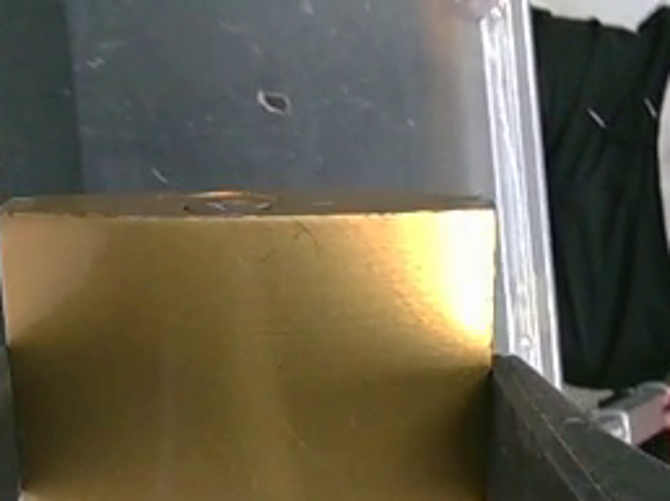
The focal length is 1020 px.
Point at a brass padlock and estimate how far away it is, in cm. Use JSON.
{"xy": [250, 372], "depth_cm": 13.3}
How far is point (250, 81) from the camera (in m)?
0.519
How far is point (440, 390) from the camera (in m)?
0.136
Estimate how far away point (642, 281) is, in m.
1.002
